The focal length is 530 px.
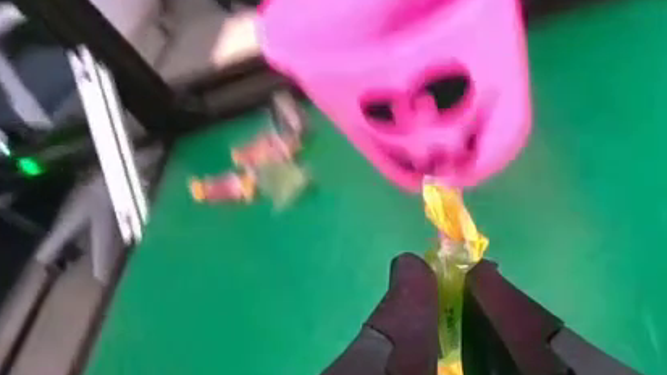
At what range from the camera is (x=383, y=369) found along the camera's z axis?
0.205ft

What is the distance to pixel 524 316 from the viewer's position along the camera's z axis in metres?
0.075

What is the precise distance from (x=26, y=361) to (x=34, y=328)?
0.121m

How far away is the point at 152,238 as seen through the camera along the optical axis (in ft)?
1.429

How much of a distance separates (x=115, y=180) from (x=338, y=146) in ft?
0.613

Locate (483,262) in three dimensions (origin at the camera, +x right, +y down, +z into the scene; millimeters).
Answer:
(30, 15, 101)

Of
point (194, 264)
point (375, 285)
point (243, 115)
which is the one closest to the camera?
point (375, 285)

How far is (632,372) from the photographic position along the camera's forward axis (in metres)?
0.057

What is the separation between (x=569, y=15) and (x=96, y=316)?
40.8cm

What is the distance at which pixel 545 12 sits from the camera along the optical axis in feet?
1.211

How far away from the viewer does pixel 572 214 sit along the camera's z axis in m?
0.265

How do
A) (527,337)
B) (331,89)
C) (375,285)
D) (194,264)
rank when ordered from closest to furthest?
(527,337) < (331,89) < (375,285) < (194,264)

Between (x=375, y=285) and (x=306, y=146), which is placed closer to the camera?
(x=375, y=285)

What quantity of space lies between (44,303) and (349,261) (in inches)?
75.84

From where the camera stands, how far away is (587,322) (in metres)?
0.228

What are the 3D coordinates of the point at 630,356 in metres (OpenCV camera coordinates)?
(0.128, 0.073, 0.210)

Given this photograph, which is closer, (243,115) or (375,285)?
(375,285)

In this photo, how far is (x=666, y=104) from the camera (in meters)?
0.277

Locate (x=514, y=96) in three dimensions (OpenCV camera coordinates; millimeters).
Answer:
(100, -50, 280)

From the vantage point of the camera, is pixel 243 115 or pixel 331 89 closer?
pixel 331 89

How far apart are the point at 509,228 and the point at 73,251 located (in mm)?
2063

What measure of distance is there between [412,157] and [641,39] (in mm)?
174

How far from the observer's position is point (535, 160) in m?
0.299
